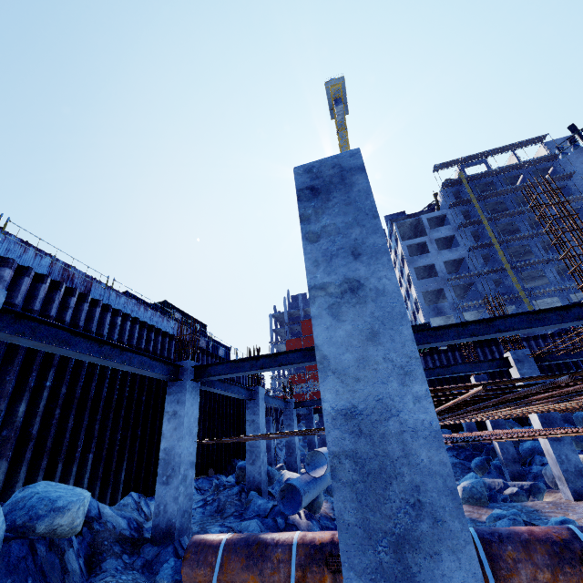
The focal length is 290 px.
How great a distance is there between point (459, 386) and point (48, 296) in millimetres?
11637

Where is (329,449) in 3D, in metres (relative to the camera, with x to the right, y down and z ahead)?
(0.21, 0.88, 1.62)

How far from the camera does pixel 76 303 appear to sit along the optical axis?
10.3 metres

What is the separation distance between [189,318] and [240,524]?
18938 millimetres

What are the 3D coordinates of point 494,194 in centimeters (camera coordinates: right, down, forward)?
(2968, -1421, 4269)

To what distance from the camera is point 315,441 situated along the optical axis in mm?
19828

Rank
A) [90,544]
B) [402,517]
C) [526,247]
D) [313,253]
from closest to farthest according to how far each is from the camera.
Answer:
[402,517]
[313,253]
[90,544]
[526,247]

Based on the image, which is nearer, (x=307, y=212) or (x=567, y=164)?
(x=307, y=212)

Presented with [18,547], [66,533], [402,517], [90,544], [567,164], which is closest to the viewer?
[402,517]

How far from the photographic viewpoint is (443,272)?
4084 centimetres

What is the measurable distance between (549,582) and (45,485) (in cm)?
815

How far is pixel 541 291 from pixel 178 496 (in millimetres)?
44027

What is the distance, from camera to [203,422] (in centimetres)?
1603

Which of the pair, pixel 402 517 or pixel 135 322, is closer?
pixel 402 517

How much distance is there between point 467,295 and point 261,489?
43.9 m

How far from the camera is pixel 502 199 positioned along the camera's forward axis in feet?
141

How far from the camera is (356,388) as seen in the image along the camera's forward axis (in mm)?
1714

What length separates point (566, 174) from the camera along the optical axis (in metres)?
40.3

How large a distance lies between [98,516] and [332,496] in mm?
8880

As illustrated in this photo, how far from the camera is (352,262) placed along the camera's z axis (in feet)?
6.81

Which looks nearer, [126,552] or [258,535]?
[258,535]

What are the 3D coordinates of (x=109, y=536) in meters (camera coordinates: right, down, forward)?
(-3.76, 5.08, 6.03)

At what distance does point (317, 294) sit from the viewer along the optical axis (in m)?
2.05
